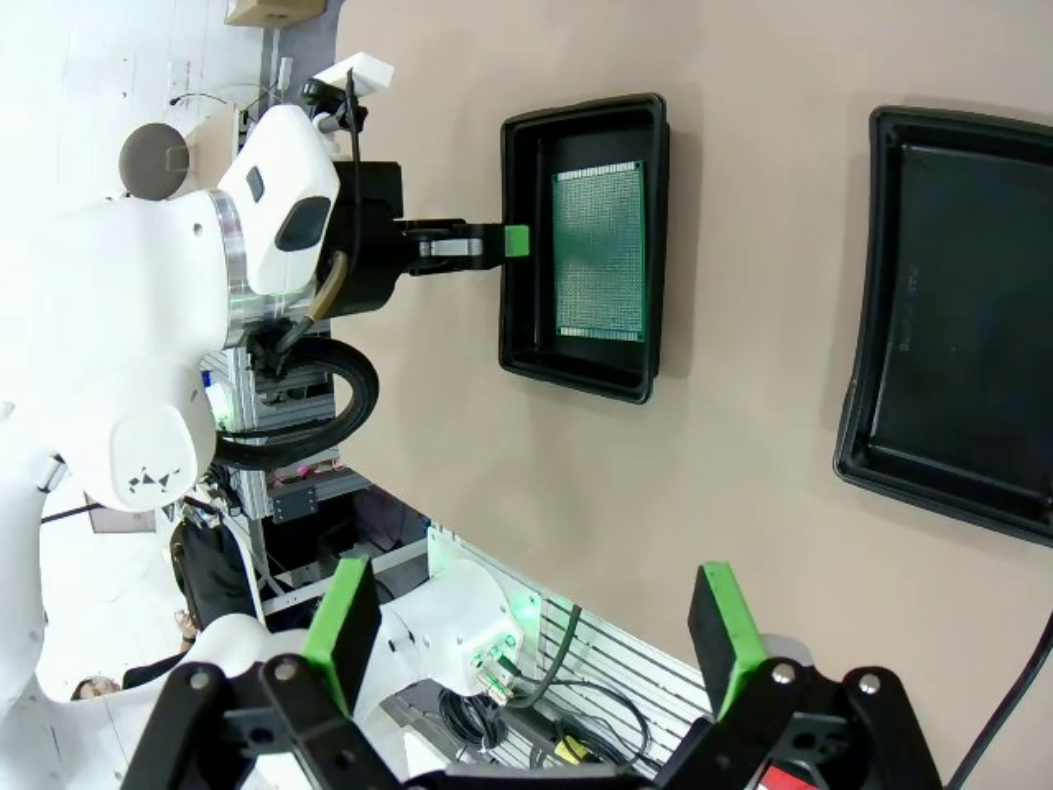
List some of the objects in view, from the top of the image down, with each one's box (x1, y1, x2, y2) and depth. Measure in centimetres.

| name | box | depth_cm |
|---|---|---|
| black plastic tray | [499, 94, 670, 403] | 40.5 |
| black plastic tray | [834, 107, 1053, 545] | 24.8 |

